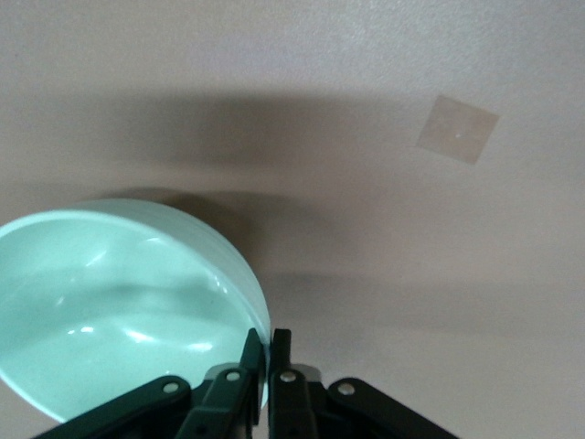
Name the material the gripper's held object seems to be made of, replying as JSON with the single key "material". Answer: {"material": "plastic"}
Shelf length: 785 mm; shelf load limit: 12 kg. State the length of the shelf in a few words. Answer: 785 mm
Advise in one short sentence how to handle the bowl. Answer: Grip it firmly by the rim and keep it level so that nothing spills.
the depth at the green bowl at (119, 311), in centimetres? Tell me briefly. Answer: Maybe 18.7 centimetres.
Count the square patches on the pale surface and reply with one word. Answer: One
